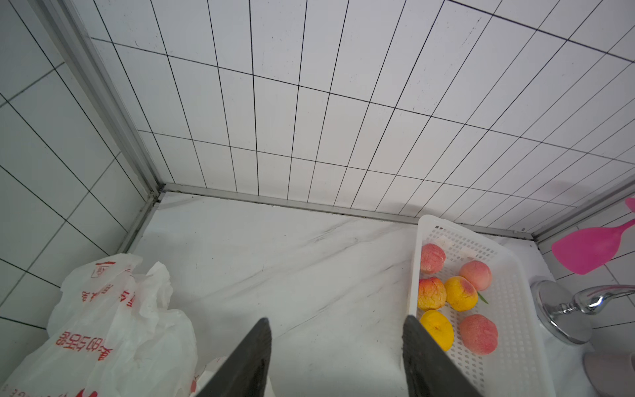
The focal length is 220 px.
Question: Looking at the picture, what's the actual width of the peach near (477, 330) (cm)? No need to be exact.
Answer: It's about 7 cm across.

